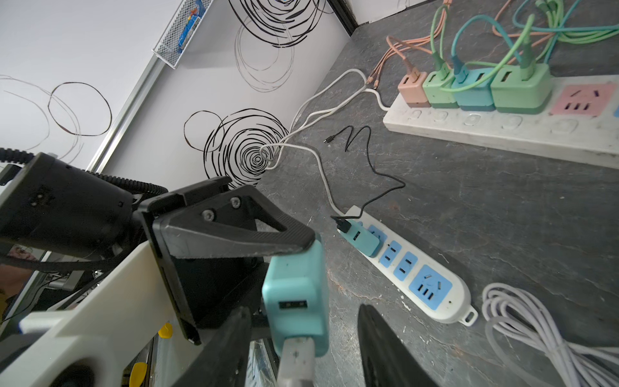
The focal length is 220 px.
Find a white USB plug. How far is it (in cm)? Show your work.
Location: (296, 362)
Opposite edges: (280, 362), (315, 362)
Size in pixels = 315 - 280 = 35 px
Actual size ≈ 1.4 cm
Distance = focal length * actual size / size in pixels = 220 * 1.4 / 35 = 8.8 cm
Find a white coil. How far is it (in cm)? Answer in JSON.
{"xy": [523, 322], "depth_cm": 20.2}
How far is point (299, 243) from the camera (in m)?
0.107
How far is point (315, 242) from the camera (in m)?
0.112
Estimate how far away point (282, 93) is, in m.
0.746
